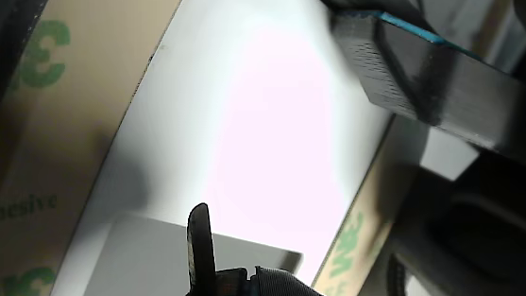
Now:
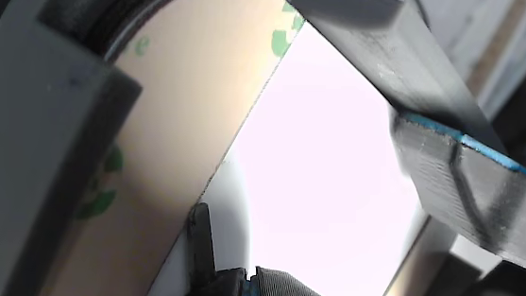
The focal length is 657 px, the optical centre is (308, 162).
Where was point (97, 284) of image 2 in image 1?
[56, 154]
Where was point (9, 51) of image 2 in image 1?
out of view
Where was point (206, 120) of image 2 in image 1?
[143, 6]
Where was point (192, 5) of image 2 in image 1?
out of view
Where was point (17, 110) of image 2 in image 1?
out of view
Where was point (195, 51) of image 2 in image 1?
out of view
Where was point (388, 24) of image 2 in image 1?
out of view
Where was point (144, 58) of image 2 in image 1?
out of view
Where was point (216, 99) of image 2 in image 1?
out of view
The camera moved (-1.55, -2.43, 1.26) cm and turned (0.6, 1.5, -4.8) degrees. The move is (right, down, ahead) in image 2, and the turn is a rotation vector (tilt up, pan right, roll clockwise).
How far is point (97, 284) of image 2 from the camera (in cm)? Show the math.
Same point in image 1: (56, 154)
Lens distortion: too large to triangulate
Depth ≈ 10.0 cm
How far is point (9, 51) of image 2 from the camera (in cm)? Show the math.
Same point in image 1: out of view, so can't triangulate
Depth ≈ 7.5 cm
